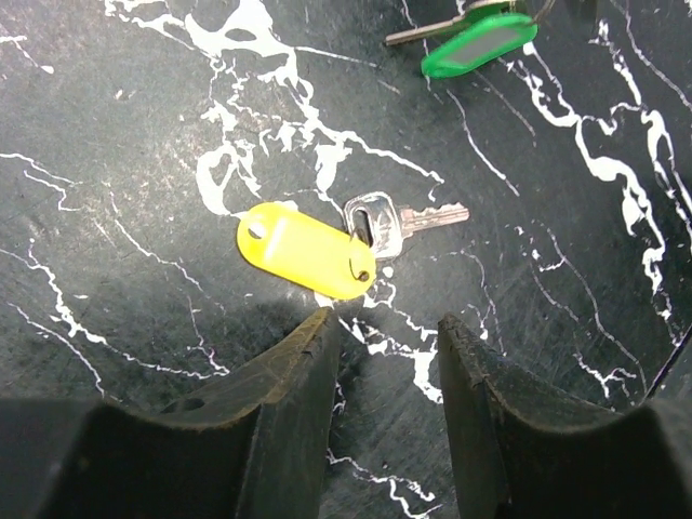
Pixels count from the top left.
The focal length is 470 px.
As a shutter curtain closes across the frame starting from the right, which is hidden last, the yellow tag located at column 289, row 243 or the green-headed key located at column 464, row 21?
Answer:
The yellow tag.
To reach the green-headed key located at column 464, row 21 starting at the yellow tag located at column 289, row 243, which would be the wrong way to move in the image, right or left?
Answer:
Left.
